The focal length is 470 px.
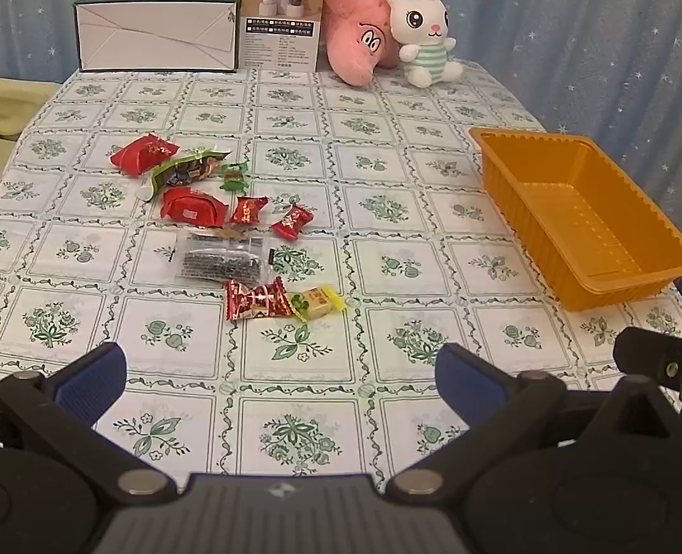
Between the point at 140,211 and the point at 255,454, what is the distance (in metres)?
0.28

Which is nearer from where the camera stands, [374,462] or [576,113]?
[374,462]

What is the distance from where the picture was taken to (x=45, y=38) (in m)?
1.00

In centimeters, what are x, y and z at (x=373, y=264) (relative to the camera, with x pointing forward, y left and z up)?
(44.2, -3.0, 1.2)

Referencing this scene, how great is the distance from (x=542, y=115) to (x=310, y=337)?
0.97 metres

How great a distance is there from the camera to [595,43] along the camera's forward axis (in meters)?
0.88

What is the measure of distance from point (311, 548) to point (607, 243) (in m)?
0.59

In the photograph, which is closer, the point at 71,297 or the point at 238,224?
the point at 71,297

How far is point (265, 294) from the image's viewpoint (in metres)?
0.38

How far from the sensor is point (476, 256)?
47.3cm

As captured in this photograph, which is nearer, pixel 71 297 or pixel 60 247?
pixel 71 297

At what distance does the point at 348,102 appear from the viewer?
2.198ft

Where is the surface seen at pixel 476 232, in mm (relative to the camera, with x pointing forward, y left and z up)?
(499, -149, 46)

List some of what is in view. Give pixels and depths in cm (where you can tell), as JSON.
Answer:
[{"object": "pink plush", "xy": [358, 30], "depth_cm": 70.8}, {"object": "yellow candy", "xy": [318, 302], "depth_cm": 38.4}, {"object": "white-green box", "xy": [157, 30], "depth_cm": 62.9}, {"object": "white bunny plush", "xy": [427, 36], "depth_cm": 70.0}, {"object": "dark clear bag", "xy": [224, 261]}, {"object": "red candy", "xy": [255, 299], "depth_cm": 37.3}]

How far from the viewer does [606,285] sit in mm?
376

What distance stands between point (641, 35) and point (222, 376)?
1.15m

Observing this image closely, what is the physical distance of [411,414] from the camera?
337 mm

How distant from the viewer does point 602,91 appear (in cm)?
95.0
